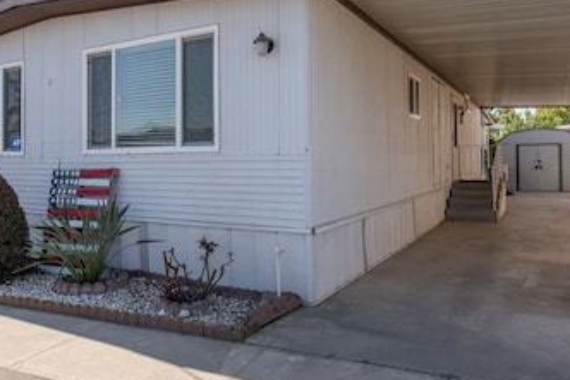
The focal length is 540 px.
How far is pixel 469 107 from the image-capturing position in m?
16.1

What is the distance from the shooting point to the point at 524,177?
2015 cm

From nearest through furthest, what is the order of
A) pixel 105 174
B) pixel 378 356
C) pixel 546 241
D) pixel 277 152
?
1. pixel 378 356
2. pixel 277 152
3. pixel 105 174
4. pixel 546 241

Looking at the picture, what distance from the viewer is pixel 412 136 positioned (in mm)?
9241

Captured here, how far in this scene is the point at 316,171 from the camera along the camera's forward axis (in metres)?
5.44

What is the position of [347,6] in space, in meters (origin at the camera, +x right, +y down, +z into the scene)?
(0.74, -2.16, 6.16)

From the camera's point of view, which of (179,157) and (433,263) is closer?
(179,157)

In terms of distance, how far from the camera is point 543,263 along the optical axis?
7275 millimetres

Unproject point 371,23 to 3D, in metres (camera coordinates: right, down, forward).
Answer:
(1.15, -2.22, 6.98)

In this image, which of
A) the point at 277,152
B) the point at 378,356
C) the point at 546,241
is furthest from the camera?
the point at 546,241

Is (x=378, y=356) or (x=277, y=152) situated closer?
(x=378, y=356)

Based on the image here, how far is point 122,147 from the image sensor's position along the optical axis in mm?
6513

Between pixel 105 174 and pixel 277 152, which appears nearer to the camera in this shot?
pixel 277 152

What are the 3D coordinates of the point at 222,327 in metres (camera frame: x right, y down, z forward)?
(-0.51, 1.11, 4.49)

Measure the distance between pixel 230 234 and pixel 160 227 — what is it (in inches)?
39.0

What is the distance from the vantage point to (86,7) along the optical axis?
6.51 metres

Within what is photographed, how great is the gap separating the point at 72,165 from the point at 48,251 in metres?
1.33

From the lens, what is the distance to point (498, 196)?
12413mm

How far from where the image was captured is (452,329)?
4.62m

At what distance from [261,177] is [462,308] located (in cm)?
234

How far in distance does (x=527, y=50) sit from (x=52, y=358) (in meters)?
8.30

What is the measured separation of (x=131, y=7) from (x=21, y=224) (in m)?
2.84

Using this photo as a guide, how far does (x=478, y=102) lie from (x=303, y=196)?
13.3 metres
